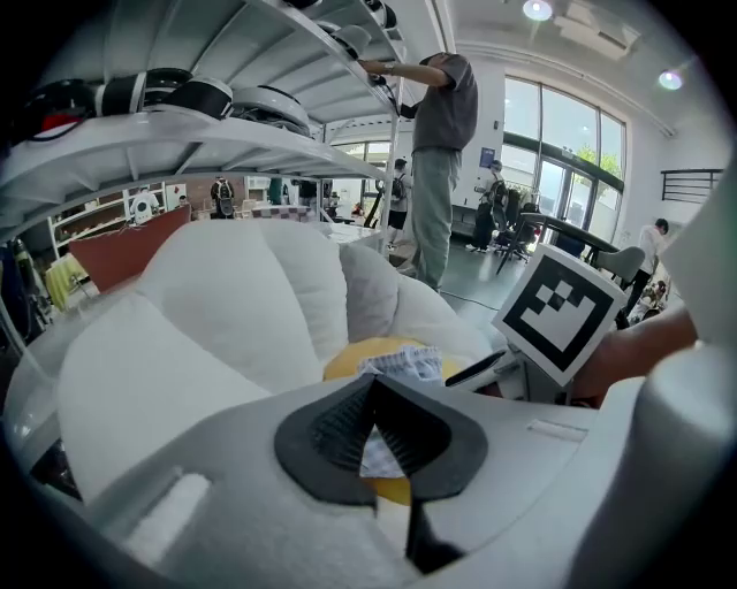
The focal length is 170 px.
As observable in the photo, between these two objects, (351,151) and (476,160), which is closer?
(476,160)

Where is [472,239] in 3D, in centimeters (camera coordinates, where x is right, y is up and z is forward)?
(204.0, 105.3, 314.0)

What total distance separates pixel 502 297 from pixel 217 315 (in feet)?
5.557

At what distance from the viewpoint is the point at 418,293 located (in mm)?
596

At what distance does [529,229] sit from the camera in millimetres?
2283

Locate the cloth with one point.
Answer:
(402, 367)

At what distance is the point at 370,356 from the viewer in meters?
0.424

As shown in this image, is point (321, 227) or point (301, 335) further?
point (321, 227)

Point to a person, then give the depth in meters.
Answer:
(443,151), 0.581 meters

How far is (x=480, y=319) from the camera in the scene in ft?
3.151

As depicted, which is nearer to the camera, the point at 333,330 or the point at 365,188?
the point at 333,330

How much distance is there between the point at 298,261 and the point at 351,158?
52.2 centimetres

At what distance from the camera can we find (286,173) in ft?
2.876

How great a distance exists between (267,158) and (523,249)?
3791 millimetres

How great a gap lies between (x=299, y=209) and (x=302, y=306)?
159.8cm

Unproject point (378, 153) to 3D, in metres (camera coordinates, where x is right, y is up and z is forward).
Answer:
(0.177, 3.418, 3.626)

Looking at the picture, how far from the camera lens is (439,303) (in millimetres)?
579

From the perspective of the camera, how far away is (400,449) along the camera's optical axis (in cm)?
7.2

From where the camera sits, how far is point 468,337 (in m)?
0.476
